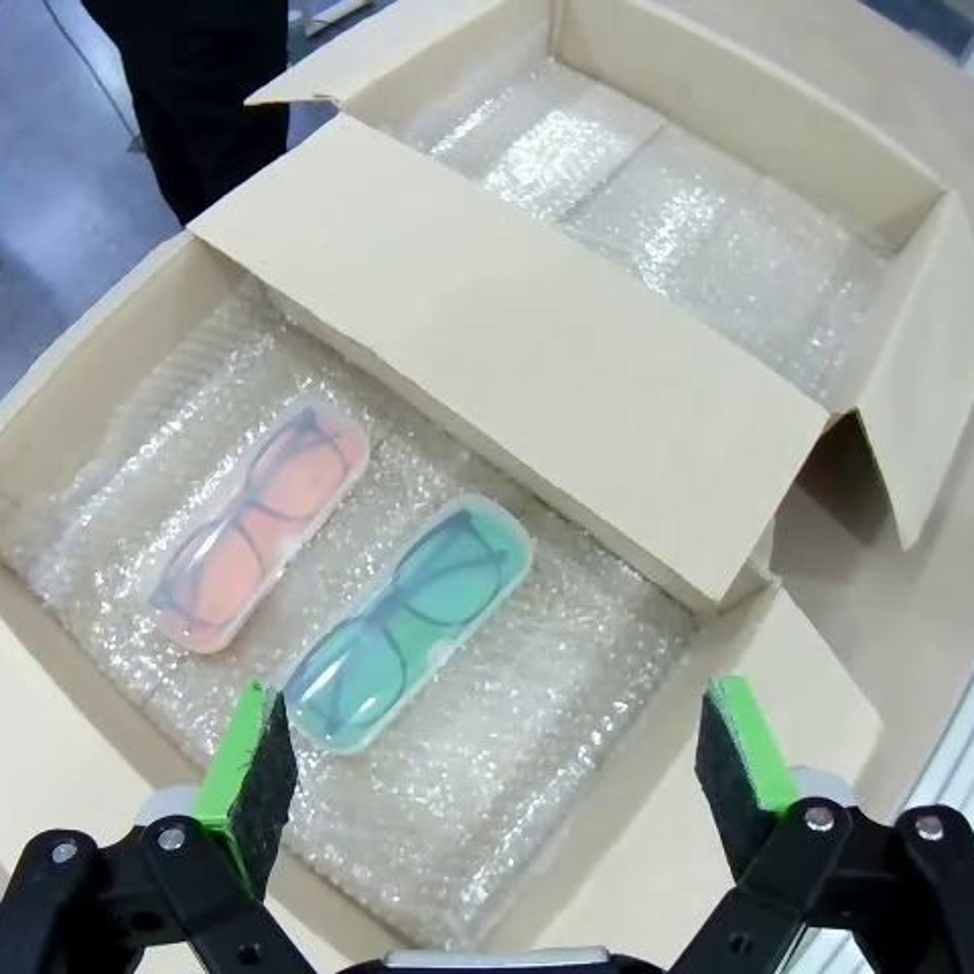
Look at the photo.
- Check the length of the pale pink case @ (260, 526). (in centimeters) Answer in a sentence.
- Judging from the image, the pale pink case @ (260, 526) is about 17.3 cm long.
- Tell me the distance from the viewpoint to the mint green case @ (406, 619). (in centimeters) Answer in a sentence.
- From the viewpoint of this photo, the mint green case @ (406, 619) is 38.1 cm away.
- Could you tell me how far apart the pale pink case @ (260, 526) and the mint green case @ (406, 619) really are? (in centimeters) Answer in a sentence.
- The mint green case @ (406, 619) lies at a distance from the pale pink case @ (260, 526) of about 11.5 cm.
